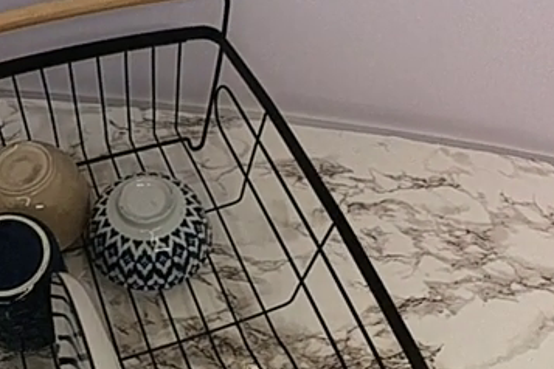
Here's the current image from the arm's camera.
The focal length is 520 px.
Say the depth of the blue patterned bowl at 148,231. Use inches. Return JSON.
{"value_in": 17.0}
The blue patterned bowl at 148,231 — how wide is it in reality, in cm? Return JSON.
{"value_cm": 10.5}
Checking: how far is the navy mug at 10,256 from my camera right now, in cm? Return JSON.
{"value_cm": 36.2}
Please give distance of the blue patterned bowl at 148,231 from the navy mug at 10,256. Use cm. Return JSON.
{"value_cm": 11.8}
